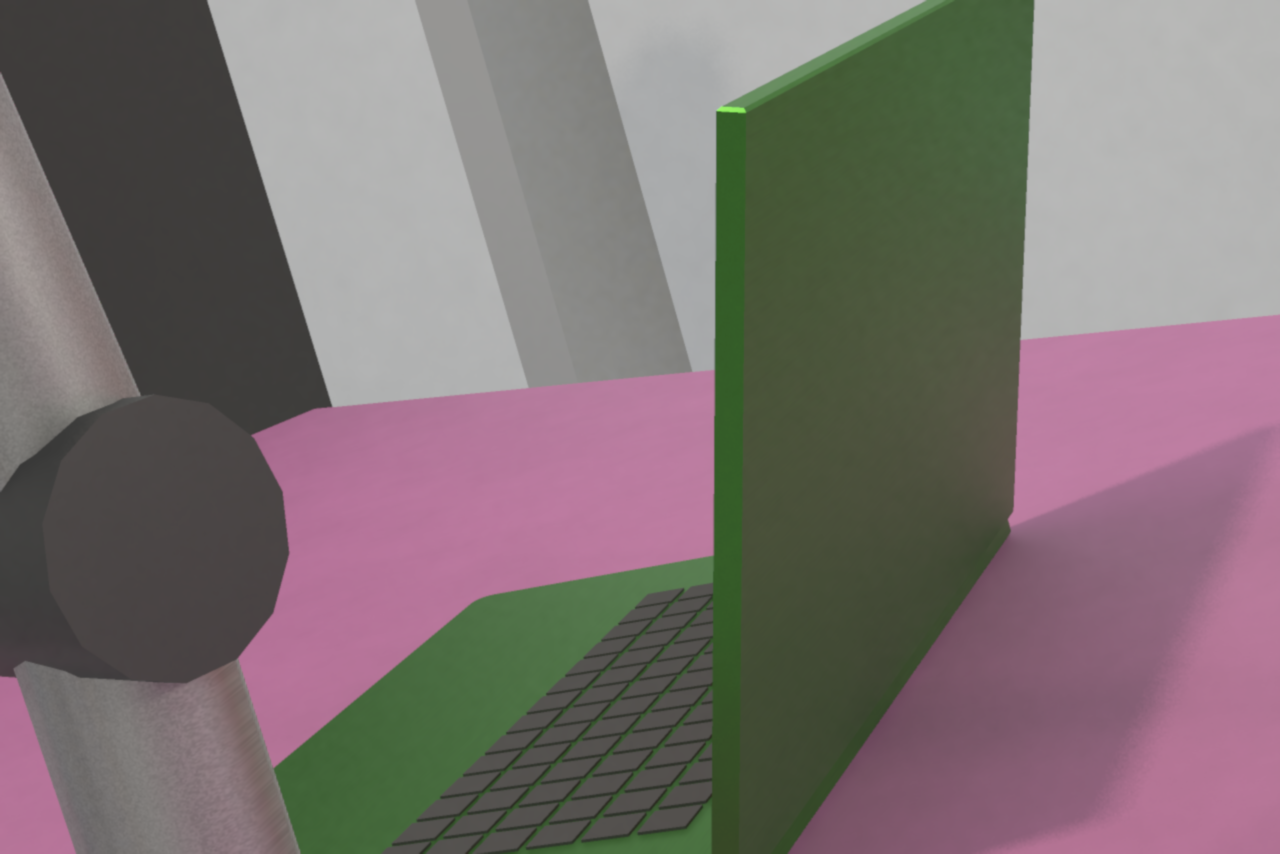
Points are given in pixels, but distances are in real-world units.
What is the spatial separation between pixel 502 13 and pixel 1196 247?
1422mm

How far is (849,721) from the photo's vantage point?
2.723 ft

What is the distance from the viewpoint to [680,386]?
5.180 feet

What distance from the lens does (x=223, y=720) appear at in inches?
26.36

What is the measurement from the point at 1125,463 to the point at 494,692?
29.8cm

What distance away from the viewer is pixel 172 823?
2.173 ft

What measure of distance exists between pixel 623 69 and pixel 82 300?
10.196 feet

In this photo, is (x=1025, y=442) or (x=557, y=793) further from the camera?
(x=1025, y=442)

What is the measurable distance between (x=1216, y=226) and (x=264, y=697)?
104.54 inches

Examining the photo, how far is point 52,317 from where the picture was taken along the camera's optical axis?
25.27 inches

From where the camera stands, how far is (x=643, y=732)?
885 mm

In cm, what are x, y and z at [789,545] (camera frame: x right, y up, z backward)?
(4.2, -3.4, -74.4)

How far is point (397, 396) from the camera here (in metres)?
3.93

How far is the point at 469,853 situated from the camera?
2.682 feet

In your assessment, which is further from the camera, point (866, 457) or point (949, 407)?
point (949, 407)

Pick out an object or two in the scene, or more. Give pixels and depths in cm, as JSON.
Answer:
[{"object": "laptop", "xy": [808, 496], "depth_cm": 75.8}]

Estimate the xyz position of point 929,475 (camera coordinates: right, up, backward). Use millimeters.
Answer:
(99, -17, -903)

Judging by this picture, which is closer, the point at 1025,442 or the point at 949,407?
the point at 949,407
